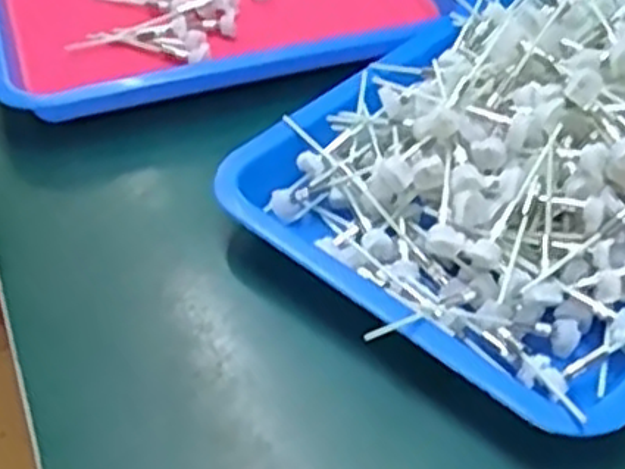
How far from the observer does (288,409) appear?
0.433 meters

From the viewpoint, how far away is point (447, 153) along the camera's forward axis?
470 millimetres

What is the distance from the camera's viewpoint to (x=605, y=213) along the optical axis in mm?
447

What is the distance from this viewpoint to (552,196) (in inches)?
17.92

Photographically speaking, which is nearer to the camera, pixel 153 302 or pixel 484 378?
pixel 484 378

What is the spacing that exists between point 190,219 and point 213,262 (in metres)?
0.036

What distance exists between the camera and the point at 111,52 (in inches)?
25.32

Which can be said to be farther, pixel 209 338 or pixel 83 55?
pixel 83 55

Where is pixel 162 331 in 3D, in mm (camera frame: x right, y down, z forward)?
(-81, 53, 484)

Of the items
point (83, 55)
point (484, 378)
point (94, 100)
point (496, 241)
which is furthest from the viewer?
point (83, 55)

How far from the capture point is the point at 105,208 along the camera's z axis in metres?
0.550

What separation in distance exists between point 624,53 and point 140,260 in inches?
11.72

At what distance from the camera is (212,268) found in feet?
1.666

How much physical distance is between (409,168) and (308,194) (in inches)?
2.81

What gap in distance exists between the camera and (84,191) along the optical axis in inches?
22.09

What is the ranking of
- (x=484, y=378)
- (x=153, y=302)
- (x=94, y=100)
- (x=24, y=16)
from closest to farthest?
1. (x=484, y=378)
2. (x=153, y=302)
3. (x=94, y=100)
4. (x=24, y=16)

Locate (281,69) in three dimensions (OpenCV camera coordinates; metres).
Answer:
(-0.021, -0.112, 0.613)

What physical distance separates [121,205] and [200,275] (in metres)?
0.079

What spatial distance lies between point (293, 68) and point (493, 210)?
0.218m

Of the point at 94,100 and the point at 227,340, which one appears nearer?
the point at 227,340

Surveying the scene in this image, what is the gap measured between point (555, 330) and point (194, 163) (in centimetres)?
24.8

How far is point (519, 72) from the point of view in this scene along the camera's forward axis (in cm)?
50.5

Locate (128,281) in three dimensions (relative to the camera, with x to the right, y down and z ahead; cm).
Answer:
(-10.5, 2.7, 51.5)
